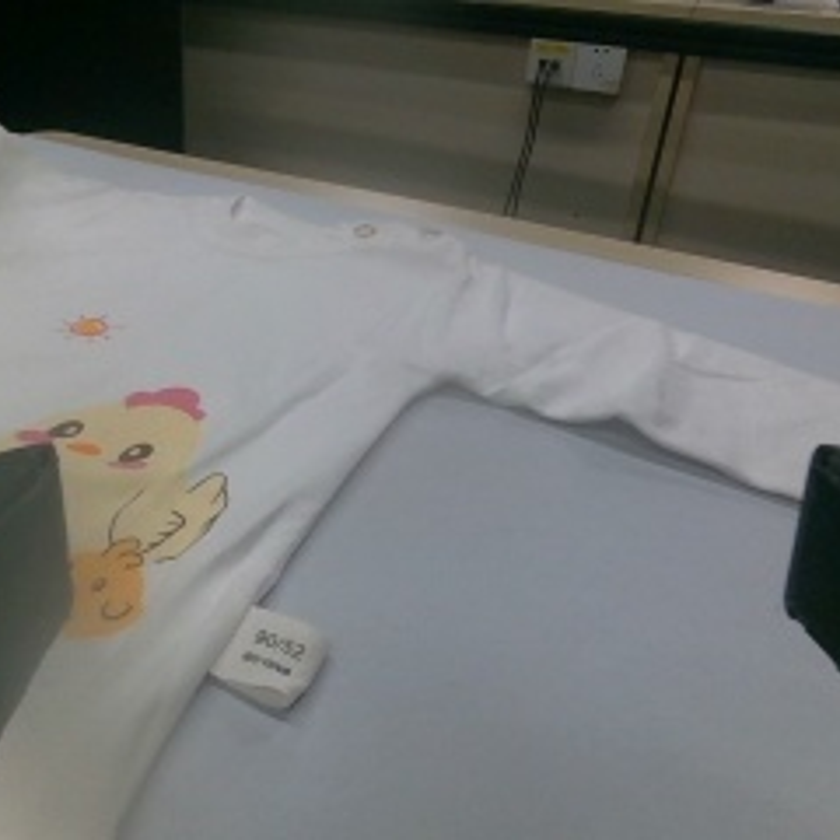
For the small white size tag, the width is 2.2 cm.
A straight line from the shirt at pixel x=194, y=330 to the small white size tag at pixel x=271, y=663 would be 18.2 cm long.
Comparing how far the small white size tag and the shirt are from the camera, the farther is the shirt.
